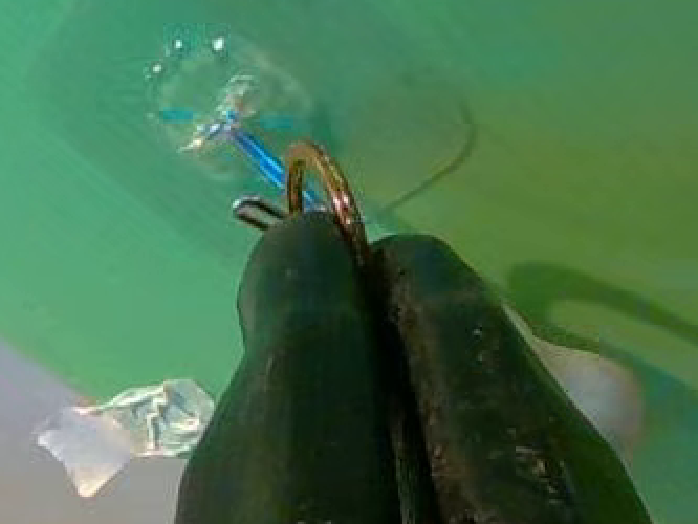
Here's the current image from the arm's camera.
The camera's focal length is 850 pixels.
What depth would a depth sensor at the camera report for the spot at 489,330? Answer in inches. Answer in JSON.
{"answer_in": 2.9}
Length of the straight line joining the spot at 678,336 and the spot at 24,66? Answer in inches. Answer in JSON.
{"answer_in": 4.4}
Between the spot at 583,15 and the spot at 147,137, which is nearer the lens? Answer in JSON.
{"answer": "spot at 583,15"}
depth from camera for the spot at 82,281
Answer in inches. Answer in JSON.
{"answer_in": 6.7}
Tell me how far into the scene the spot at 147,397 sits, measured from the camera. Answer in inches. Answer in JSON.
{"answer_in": 7.7}
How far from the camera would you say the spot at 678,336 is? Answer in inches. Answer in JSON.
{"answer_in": 5.4}
